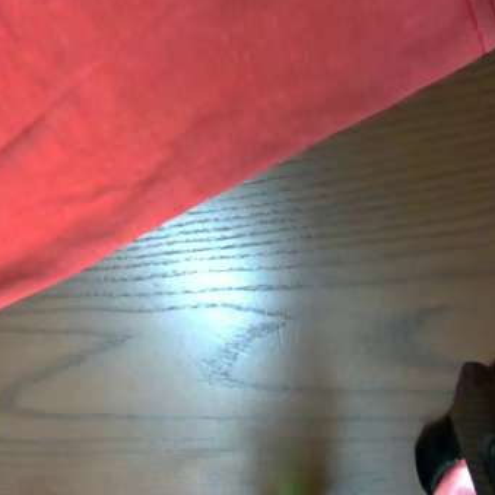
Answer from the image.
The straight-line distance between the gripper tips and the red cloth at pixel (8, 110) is 171 mm.
